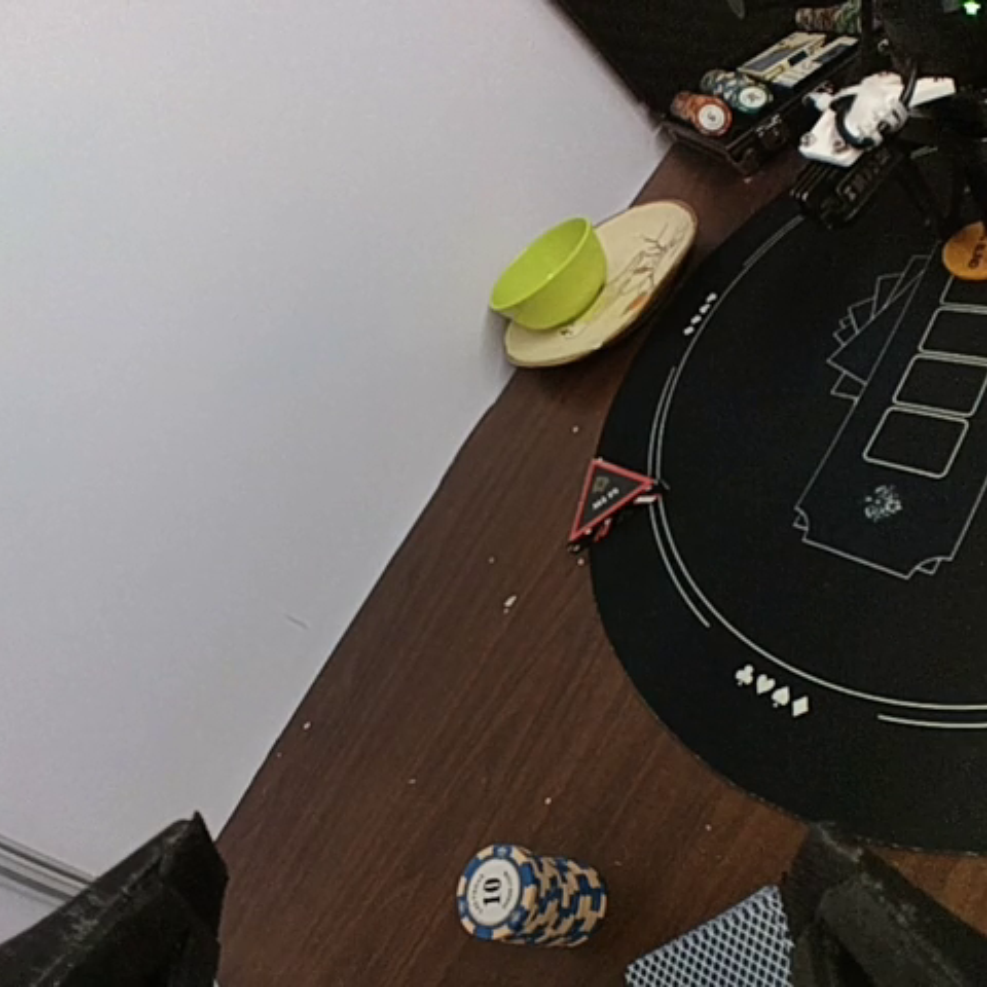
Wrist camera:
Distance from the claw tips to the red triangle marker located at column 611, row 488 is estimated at 0.33 m.
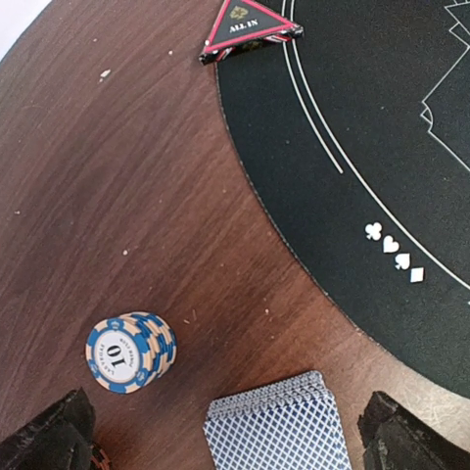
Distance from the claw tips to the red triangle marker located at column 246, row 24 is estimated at 0.21 m.
